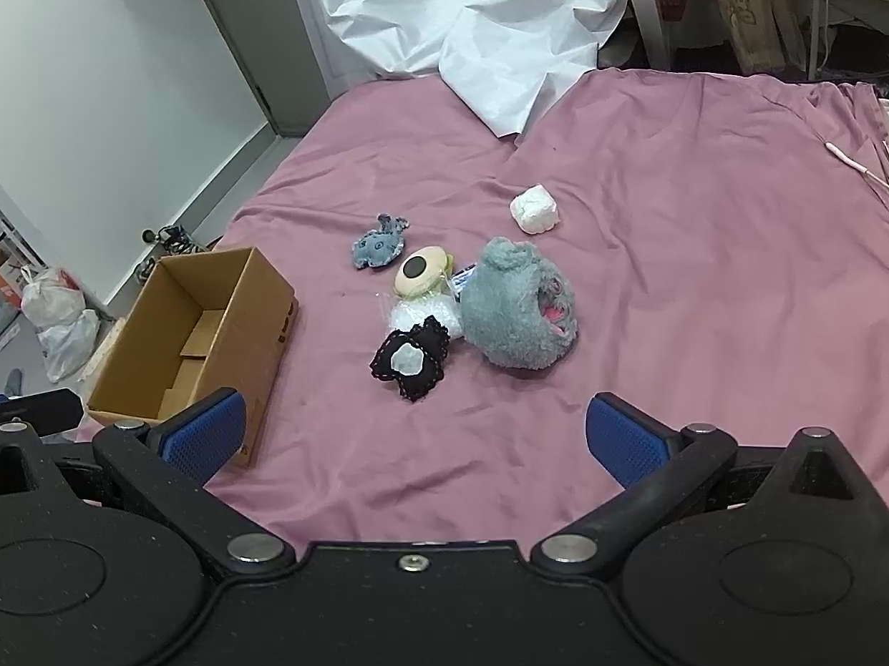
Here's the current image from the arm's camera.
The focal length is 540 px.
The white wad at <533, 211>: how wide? Probably around 4.4 cm.
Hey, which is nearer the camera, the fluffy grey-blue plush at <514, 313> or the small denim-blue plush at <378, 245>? Looks like the fluffy grey-blue plush.
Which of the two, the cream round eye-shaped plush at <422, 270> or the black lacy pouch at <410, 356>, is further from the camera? The cream round eye-shaped plush is further away.
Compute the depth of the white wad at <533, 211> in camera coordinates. Looks like 51.0 cm.
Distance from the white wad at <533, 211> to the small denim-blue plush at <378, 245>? The distance is about 16.9 cm.
